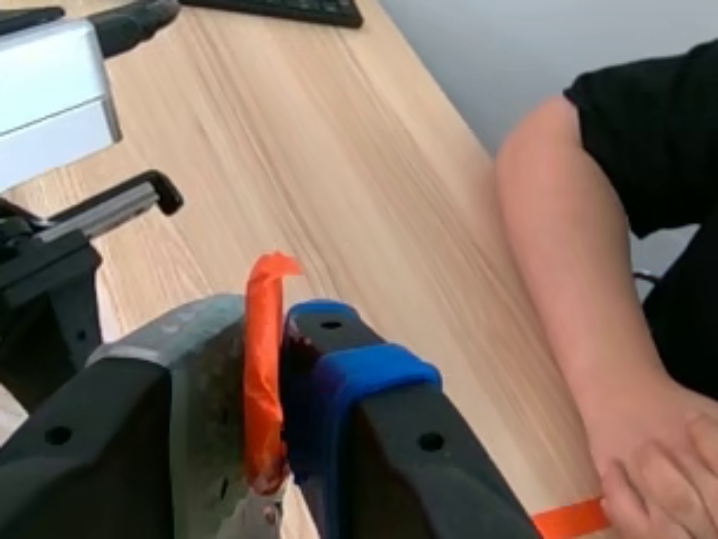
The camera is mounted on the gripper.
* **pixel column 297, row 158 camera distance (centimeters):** 68.0
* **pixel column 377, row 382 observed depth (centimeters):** 10.1
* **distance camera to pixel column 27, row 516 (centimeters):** 7.4
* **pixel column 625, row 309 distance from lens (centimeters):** 61.0
